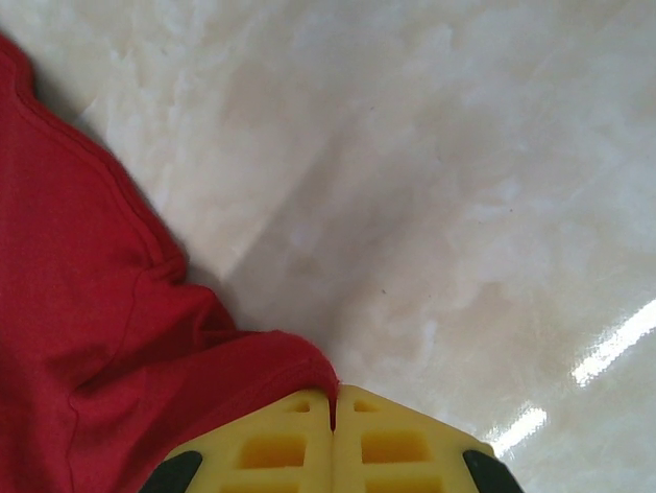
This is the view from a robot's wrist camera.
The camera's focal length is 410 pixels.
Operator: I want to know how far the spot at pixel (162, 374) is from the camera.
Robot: 18.7 cm.
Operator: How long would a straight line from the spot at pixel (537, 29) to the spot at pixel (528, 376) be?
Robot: 11.6 cm.
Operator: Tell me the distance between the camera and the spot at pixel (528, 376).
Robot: 14.2 cm.
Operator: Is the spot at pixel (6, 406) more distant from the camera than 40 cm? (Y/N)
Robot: N.
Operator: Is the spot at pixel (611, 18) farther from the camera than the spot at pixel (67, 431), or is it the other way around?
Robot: The spot at pixel (67, 431).
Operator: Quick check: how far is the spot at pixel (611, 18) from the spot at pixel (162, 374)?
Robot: 21.6 cm.
